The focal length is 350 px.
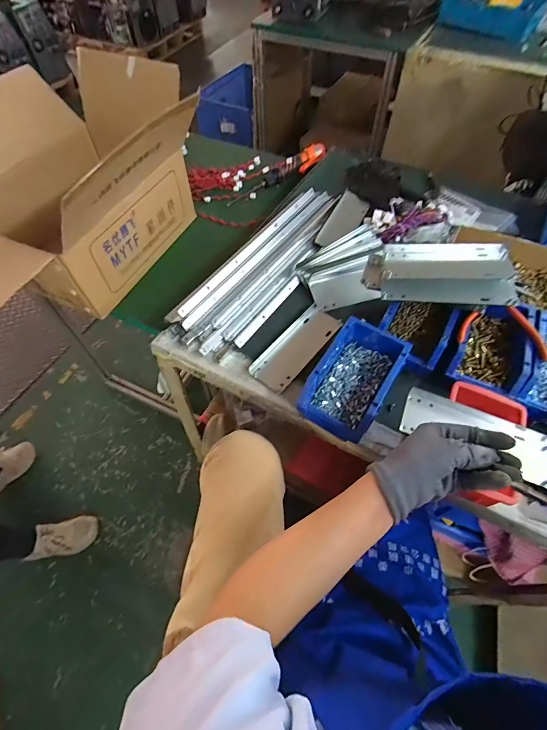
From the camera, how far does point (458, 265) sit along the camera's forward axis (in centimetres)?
51.2

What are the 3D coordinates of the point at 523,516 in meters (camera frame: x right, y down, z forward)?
(0.315, 0.191, 0.447)

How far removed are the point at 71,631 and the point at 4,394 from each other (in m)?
1.13

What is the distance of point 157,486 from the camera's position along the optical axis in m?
1.21

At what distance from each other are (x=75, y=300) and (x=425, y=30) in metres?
1.75

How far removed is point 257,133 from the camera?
6.132ft

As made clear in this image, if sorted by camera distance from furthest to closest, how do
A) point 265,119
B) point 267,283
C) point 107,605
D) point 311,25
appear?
point 265,119 > point 311,25 > point 107,605 > point 267,283

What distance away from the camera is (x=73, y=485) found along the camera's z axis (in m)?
1.21

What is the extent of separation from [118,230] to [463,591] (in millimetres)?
1066

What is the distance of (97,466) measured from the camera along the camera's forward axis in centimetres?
123.5

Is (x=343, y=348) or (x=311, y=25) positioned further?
(x=311, y=25)

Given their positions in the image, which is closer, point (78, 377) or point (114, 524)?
point (114, 524)

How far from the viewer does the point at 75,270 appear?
0.61m

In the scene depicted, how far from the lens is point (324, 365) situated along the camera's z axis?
1.754 ft

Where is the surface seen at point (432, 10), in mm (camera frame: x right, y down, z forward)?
(662, -1473, 1470)

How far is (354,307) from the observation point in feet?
2.08

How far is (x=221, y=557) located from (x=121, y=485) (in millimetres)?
949

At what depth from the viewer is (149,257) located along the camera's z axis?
0.77 metres

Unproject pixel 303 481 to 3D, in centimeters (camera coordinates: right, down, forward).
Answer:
(6.9, 27.2, 82.7)

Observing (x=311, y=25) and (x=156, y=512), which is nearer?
(x=156, y=512)

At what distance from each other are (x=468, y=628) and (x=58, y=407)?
5.009 ft

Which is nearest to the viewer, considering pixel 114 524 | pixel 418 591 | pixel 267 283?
pixel 418 591

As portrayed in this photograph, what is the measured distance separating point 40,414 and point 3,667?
2.467ft
